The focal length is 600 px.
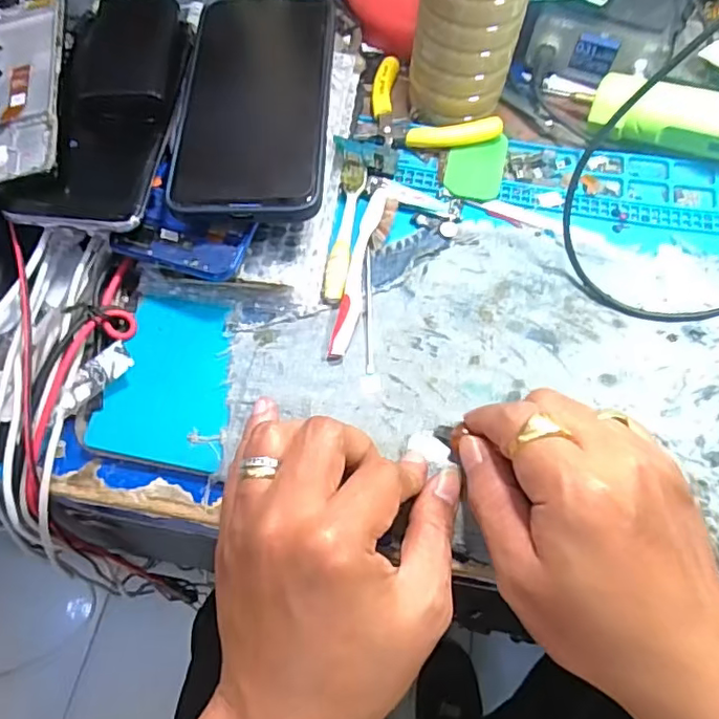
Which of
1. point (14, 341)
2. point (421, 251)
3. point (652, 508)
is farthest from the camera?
point (421, 251)

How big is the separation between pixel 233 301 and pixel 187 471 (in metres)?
0.09

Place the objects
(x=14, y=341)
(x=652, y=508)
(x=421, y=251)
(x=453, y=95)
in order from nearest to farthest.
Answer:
(x=652, y=508), (x=14, y=341), (x=421, y=251), (x=453, y=95)

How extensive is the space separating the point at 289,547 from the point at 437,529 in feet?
0.23

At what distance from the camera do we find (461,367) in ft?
1.04

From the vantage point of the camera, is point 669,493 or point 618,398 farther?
point 618,398

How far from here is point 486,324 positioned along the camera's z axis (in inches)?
12.94

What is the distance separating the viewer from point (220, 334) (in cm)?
32.0

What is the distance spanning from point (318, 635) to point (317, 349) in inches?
5.76

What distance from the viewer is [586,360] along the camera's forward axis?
0.32 meters

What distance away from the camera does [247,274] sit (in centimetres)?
31.9

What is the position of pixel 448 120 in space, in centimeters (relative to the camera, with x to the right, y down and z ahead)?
(5.9, -15.9, 39.5)

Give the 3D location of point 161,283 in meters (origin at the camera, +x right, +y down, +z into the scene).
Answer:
(-0.109, -0.042, 0.329)

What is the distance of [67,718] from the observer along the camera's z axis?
0.94 m

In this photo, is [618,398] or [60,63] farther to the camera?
[60,63]

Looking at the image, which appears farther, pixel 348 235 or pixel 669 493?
pixel 348 235

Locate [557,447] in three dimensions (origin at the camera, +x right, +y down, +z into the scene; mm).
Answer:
(77, 34, 231)

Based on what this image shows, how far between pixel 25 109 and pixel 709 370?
15.77 inches

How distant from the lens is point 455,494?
0.28 metres

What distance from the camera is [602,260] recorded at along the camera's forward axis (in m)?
0.35

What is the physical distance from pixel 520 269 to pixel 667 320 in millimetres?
84

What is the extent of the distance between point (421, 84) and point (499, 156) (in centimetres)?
6.8

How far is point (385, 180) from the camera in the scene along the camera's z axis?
36.0 centimetres
